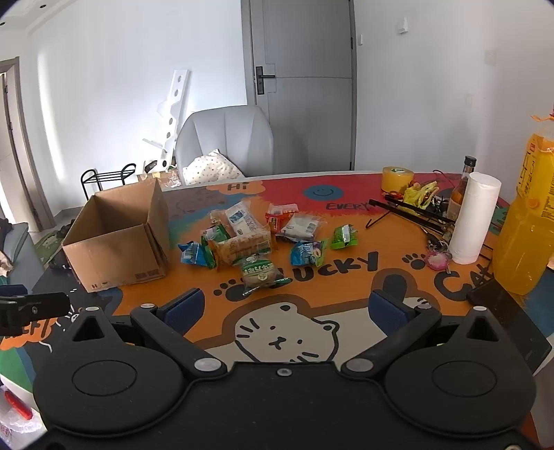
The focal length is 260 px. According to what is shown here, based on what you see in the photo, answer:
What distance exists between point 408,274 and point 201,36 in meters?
2.105

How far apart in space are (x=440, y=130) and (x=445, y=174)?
0.326 metres

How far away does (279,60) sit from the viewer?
1678mm

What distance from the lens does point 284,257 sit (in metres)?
0.401

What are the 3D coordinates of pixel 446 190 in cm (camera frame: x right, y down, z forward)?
(43.3, -10.4, 59.6)

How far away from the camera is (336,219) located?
491 millimetres

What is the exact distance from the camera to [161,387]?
4.4cm

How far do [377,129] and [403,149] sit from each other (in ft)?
1.298

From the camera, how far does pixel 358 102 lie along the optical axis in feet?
5.920

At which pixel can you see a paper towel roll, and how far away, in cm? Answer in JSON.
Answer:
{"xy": [474, 218], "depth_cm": 31.2}

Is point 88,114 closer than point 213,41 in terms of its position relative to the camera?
No

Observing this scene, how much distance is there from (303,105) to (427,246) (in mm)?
1792

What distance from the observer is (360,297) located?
323 millimetres

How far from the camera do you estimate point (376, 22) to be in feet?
3.824

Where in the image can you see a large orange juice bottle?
[530,222]

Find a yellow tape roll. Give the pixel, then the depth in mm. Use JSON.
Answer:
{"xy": [396, 178], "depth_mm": 554}

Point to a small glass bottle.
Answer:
[462, 189]

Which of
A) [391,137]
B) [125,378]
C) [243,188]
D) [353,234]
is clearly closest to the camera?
[125,378]

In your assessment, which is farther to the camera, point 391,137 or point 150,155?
point 150,155

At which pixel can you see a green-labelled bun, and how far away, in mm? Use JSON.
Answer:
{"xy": [260, 272], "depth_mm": 344}

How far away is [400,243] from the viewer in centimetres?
41.4

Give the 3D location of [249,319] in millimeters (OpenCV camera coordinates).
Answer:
(-44, 111, 303)

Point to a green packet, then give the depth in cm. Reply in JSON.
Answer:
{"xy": [343, 237], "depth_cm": 40.1}
